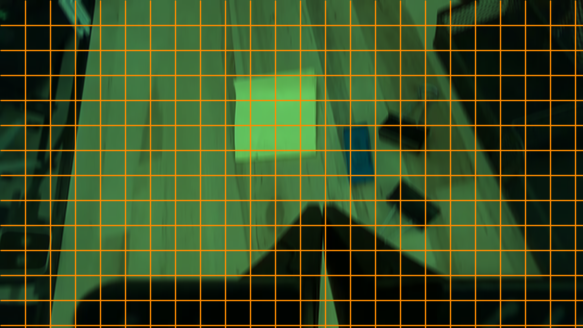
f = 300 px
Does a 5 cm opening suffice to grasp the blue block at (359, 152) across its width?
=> yes
